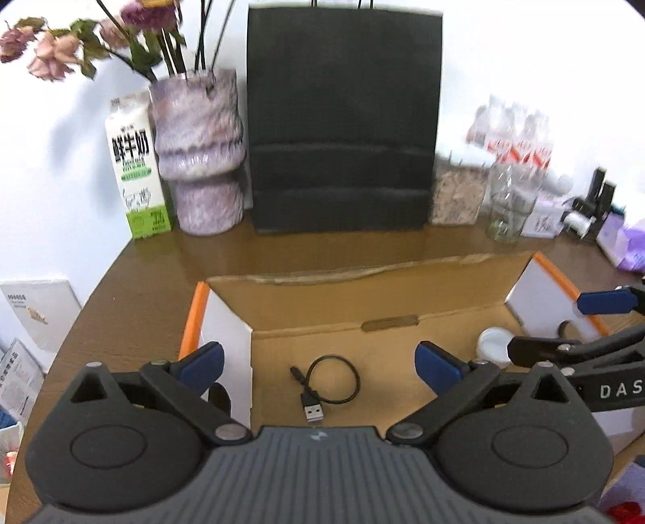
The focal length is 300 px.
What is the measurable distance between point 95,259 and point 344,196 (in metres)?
0.60

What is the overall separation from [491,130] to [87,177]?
77.6 centimetres

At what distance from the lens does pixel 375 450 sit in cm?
5.3

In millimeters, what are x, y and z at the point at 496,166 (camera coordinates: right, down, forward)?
(286, -167, 408)

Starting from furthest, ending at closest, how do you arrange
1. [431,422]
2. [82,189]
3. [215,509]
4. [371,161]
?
[82,189] > [371,161] > [431,422] > [215,509]

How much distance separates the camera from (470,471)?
1.66 inches

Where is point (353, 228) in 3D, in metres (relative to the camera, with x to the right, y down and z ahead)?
(0.049, -0.060, 0.438)

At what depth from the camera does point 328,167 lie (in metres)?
0.39

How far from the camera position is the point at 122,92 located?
0.38 metres

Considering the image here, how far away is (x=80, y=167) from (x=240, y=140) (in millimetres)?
379

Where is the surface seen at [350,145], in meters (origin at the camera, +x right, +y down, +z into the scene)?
(0.041, -0.165, 0.374)

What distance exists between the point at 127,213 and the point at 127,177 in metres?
0.06

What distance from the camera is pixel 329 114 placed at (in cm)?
35.1

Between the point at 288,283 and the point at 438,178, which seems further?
the point at 438,178

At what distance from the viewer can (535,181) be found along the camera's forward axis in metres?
0.46

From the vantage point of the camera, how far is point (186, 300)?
31.8cm

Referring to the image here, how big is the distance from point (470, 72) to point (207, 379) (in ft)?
1.90

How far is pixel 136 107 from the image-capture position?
1.093ft

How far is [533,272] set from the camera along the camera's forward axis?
262mm

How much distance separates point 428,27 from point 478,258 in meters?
0.30

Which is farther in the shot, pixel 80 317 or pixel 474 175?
pixel 474 175

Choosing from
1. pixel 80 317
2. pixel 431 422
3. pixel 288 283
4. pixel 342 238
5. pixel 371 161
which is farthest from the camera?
pixel 342 238

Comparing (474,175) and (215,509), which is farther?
(474,175)
